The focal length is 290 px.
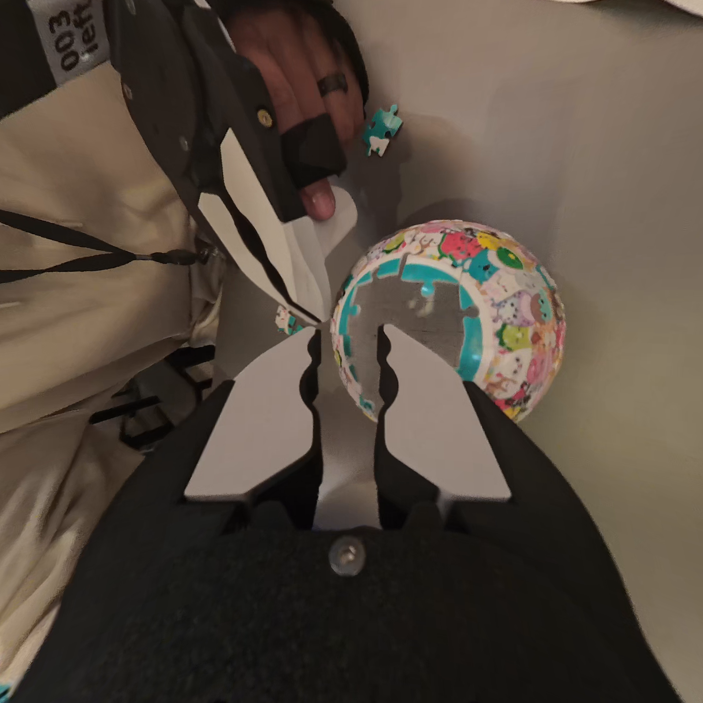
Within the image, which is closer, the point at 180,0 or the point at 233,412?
the point at 233,412

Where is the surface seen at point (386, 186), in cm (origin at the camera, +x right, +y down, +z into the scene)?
(3.0, -14.3, 25.6)

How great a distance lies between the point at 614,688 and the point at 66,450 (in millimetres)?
461

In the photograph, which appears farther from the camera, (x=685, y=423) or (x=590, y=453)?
(x=590, y=453)

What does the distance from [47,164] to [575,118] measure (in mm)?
419

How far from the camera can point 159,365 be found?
0.547 meters

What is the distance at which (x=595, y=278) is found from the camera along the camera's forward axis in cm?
18.6

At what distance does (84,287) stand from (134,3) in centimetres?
29.8

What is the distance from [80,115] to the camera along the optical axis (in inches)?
10.72

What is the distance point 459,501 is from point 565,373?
191 mm

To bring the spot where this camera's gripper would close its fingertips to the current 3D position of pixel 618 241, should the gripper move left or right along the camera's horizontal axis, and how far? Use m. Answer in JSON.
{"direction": "right", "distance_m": 0.161}

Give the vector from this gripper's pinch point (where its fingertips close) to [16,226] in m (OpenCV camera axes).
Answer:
(-0.289, -0.098, 0.111)

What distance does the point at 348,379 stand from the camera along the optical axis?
0.159 metres

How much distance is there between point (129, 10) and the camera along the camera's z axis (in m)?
0.111

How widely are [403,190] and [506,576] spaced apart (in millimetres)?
264

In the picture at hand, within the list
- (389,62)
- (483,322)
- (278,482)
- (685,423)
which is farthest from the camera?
(389,62)

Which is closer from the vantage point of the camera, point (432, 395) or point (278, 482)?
point (278, 482)

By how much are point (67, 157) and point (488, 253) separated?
15.01 inches

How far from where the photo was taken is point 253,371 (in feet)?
0.318

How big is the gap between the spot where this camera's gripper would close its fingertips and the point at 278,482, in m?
0.089

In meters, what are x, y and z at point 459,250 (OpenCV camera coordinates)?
(0.047, -0.044, 0.129)

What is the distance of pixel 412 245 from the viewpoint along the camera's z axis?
0.135 metres

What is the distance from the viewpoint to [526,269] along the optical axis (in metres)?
0.129

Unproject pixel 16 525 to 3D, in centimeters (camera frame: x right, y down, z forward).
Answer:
(-31.6, 16.5, 27.8)

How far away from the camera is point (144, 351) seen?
1.448 ft

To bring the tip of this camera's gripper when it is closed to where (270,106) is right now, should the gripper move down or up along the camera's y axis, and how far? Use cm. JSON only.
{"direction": "up", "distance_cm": 8.6}

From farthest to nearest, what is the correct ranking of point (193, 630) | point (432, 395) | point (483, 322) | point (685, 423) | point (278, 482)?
point (685, 423), point (483, 322), point (432, 395), point (278, 482), point (193, 630)
